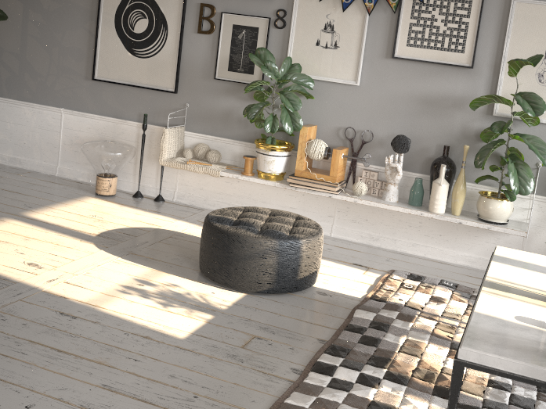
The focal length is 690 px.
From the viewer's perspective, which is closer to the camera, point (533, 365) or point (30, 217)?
point (533, 365)

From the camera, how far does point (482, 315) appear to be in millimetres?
2595

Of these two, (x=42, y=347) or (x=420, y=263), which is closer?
(x=42, y=347)

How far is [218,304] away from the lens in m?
3.76

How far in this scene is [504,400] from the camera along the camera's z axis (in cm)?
303

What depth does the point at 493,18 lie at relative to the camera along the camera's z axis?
457 centimetres

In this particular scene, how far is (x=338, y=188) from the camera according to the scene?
4954 mm

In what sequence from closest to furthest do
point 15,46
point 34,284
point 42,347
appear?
1. point 42,347
2. point 34,284
3. point 15,46

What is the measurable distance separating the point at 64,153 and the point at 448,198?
3346 mm

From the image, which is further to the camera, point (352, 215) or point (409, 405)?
point (352, 215)

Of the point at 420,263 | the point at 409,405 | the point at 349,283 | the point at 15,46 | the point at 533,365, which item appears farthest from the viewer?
the point at 15,46

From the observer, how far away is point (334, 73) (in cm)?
506

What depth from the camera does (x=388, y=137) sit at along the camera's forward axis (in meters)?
5.01

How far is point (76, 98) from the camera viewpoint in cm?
600

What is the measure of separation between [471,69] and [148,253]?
8.19 feet

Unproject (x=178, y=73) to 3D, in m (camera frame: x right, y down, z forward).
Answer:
(-0.76, -1.05, 5.56)

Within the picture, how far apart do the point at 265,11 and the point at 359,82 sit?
929 mm

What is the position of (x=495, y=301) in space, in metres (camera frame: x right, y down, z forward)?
(0.88, 0.39, 2.76)

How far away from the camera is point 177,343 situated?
3266 millimetres

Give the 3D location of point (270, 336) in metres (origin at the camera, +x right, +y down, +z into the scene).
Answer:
(-0.01, 0.64, 3.44)

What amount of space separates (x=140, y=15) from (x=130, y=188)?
1449 millimetres

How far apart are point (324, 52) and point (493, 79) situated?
1234 mm

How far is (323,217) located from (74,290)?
7.05ft
